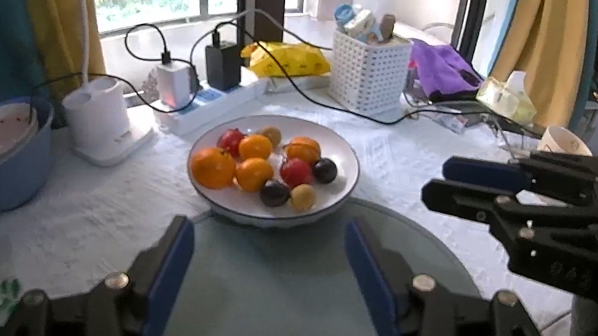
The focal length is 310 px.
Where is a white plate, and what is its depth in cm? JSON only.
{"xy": [243, 201], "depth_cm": 28.6}
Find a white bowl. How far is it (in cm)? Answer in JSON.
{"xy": [11, 127], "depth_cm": 27.9}
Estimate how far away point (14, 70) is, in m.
0.302
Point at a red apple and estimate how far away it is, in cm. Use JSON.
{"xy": [295, 172], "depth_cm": 29.5}
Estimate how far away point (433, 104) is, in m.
0.462
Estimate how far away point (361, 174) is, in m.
0.343
